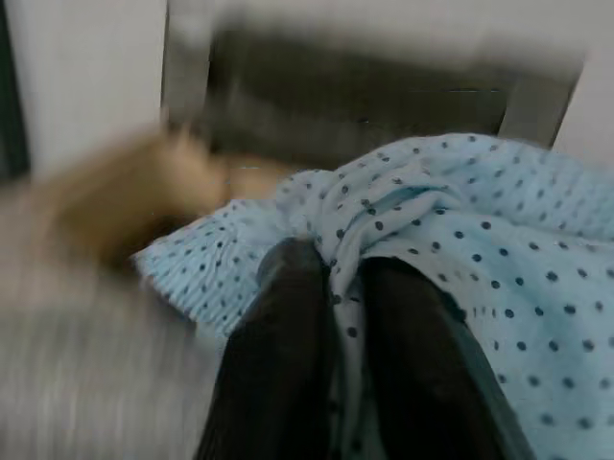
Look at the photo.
**Checking: how far is the spot at pixel x=558, y=263 from my camera right now (m)?**
0.092 meters

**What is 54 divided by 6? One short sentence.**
54 divided by 6 is 9.

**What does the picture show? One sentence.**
A dark gripper is pinching a light blue cloth with dark dots in front of a blurry background.

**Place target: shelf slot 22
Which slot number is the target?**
Slot 22

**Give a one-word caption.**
Cloth

**is the light-blue dotted cloth @ x=460, y=241 nearer to camera compared to the spot at pixel x=112, y=310
Yes or no?**
Yes

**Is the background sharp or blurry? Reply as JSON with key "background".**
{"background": "blurry"}

**Estimate how far the light-blue dotted cloth @ x=460, y=241 lies from the spot at pixel x=45, y=348 in the physical scene. In m, please.**
0.200 meters

